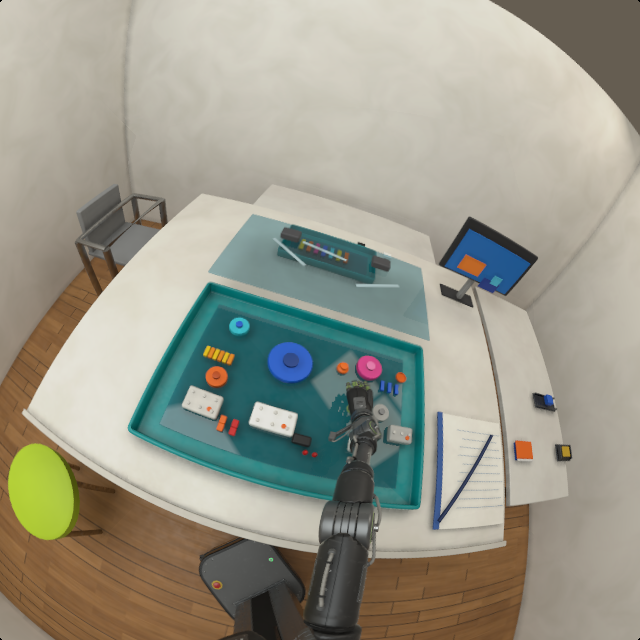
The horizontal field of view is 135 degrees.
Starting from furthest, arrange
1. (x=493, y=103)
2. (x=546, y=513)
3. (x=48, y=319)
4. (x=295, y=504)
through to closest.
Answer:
(x=48, y=319) → (x=546, y=513) → (x=493, y=103) → (x=295, y=504)

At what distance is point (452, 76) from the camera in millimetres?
1071

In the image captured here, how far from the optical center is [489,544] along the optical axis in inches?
24.80

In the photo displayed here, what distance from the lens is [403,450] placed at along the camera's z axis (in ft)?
2.77

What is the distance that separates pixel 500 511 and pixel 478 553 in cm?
103.0

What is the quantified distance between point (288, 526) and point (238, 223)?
1.43 metres

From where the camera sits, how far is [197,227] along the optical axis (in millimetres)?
1318

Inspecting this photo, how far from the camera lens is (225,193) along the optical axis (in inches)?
80.96

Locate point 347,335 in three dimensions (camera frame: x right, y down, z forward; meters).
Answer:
(0.112, 0.063, 1.099)

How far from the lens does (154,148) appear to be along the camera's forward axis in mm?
1749

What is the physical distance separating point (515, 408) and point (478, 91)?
6.262 ft

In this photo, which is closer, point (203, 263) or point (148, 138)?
point (203, 263)

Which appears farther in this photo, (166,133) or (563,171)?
(166,133)

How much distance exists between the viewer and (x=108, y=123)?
135.6cm

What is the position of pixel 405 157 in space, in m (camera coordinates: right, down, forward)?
(0.595, -1.131, 1.596)

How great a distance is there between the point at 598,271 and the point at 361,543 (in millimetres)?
2629

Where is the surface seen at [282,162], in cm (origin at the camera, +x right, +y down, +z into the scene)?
(-28.1, -118.0, 179.1)

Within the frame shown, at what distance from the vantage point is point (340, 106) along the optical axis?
4.618 feet

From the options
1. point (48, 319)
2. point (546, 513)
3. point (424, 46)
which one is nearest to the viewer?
point (424, 46)

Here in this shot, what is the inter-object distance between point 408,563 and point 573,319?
7.496 feet

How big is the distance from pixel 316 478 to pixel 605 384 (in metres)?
2.14

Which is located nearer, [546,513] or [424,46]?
[424,46]

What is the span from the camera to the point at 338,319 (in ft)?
3.77
